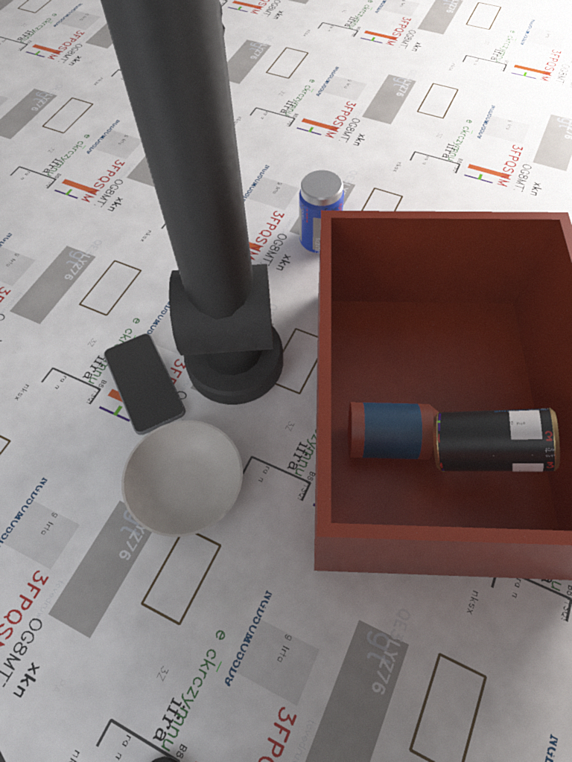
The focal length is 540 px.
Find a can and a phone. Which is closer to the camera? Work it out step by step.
Can: at (497, 440), depth ≈ 55.9 cm
Phone: at (144, 384), depth ≈ 74.7 cm
Comparison: 55.9 < 74.7
Closer to the camera: can
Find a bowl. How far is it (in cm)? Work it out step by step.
Pixel: (182, 478)
Opposite edges: (121, 478), (242, 478)
Span in pixels = 242 - 121 = 121 px
True span ≈ 14.5 cm
Depth = focal length × true span / span in pixels = 540 × 14.5 / 121 = 64.7 cm
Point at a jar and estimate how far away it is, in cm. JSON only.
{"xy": [316, 200], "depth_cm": 76.6}
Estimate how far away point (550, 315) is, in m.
0.68
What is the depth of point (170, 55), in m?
0.37
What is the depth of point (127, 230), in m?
0.90
